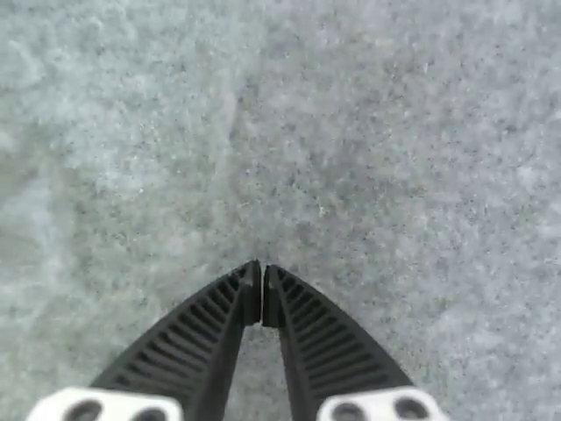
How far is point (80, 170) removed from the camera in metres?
0.143

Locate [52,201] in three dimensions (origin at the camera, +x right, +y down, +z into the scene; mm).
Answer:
(-83, -3, 140)

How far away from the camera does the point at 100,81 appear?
15.0cm

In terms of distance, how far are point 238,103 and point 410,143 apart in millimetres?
71

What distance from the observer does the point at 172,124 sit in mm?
151

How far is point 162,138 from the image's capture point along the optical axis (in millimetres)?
149

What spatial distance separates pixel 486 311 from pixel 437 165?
0.197ft

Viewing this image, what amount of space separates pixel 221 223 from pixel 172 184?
0.076ft

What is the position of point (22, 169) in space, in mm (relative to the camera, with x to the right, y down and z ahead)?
(-95, -15, 141)

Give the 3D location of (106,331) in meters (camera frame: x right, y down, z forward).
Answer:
(-0.061, 0.041, 0.134)

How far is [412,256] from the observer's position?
0.153 m

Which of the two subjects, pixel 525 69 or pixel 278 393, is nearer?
pixel 278 393

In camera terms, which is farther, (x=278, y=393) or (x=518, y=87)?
(x=518, y=87)

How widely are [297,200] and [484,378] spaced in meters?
0.096

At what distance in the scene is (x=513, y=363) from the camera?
15.0 cm

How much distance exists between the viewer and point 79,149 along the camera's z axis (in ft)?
0.474

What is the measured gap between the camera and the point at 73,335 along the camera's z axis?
0.435 ft

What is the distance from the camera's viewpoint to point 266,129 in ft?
0.508

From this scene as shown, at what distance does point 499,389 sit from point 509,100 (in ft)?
0.387

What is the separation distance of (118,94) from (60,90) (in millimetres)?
21
